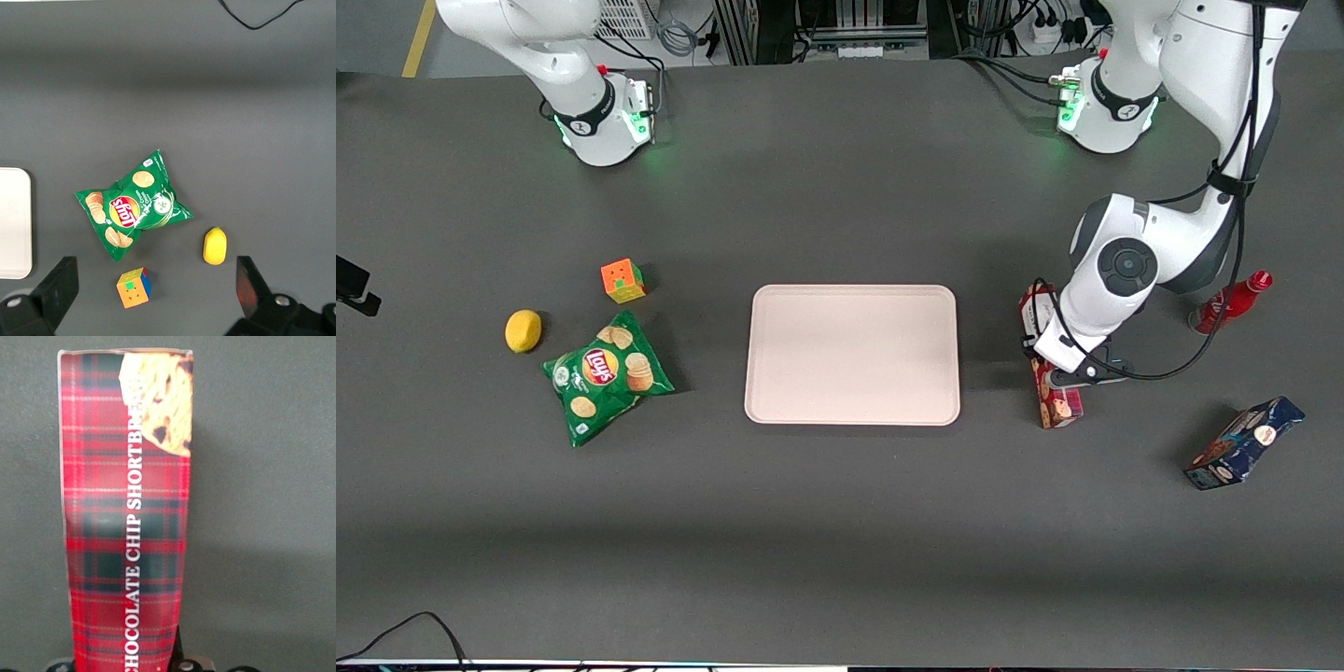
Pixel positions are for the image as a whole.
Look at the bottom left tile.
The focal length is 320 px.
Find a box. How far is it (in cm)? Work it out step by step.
Location: (124, 498)
Edge pixels: (65, 538), (185, 538)
Size in pixels = 185 - 65 = 120 px
True size ≈ 3.5 cm
Depth = focal length * true size / size in pixels = 320 * 3.5 / 120 = 9.3 cm
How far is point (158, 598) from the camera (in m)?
0.10
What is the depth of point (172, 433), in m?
0.09
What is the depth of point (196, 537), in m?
0.18
